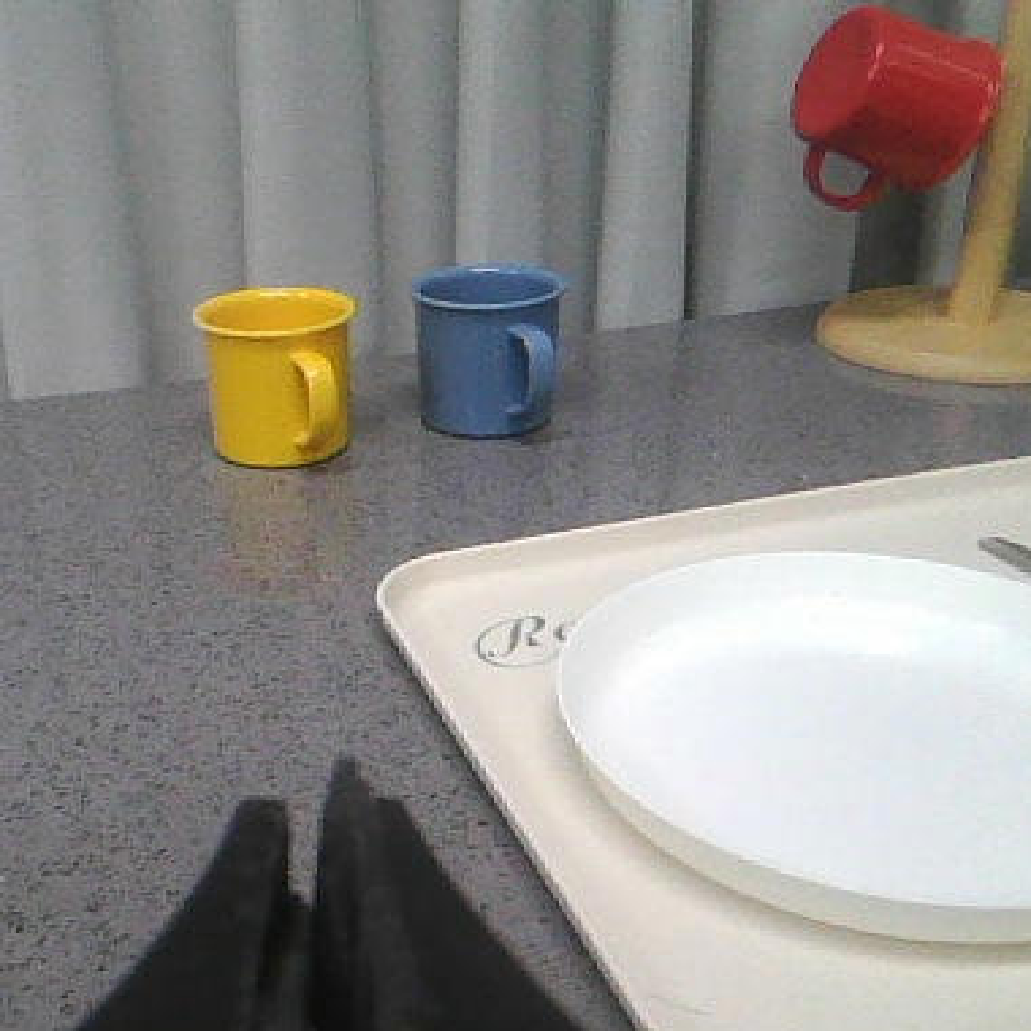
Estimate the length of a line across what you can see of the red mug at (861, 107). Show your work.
Actual size ~ 9.5 cm
Edge pixels: (794, 86), (975, 145)
Size in pixels = sqrt((975 - 794)**2 + (145 - 86)**2) = 190 px
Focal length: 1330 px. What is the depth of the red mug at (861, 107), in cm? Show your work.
Depth = focal length * actual size / size in pixels = 1330 * 9.5 / 190 = 66.5 cm
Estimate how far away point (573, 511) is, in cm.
57.4
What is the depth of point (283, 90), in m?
0.70
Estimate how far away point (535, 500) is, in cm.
58.8
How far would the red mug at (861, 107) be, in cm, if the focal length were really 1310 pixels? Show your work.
Depth = focal length * actual size / size in pixels = 1310 * 9.5 / 190 = 65.5 cm
